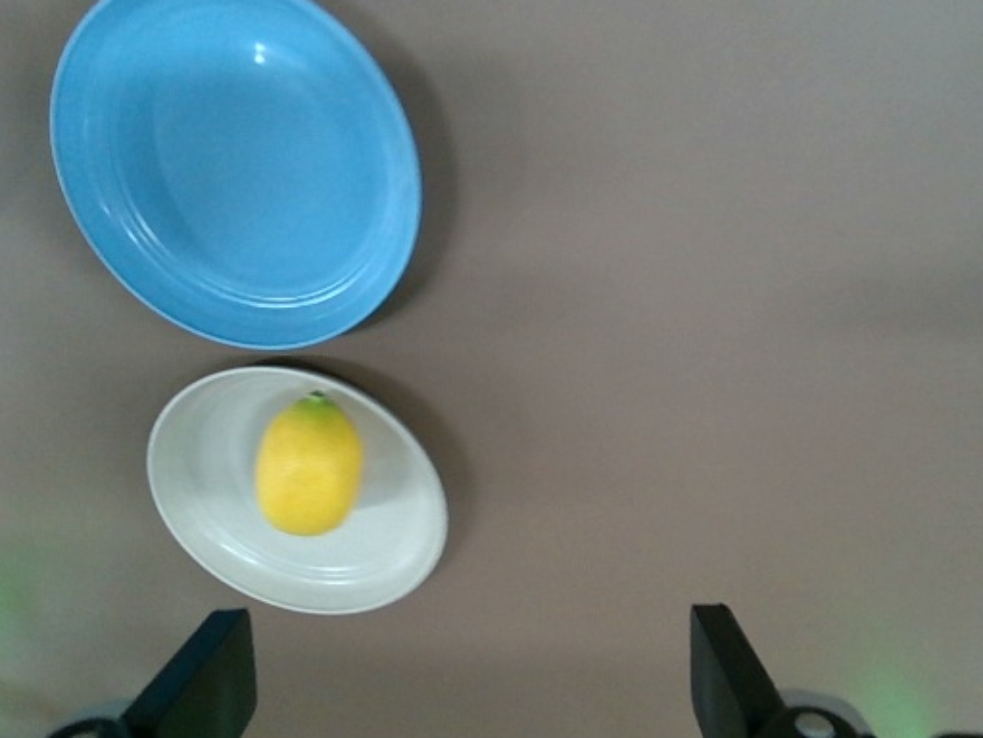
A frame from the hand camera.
The left/right displacement of the lemon seen at (310, 466) relative to the tool tip is 11 cm left.
To be level with the lemon seen at (310, 466), the gripper must still advance 25 cm.
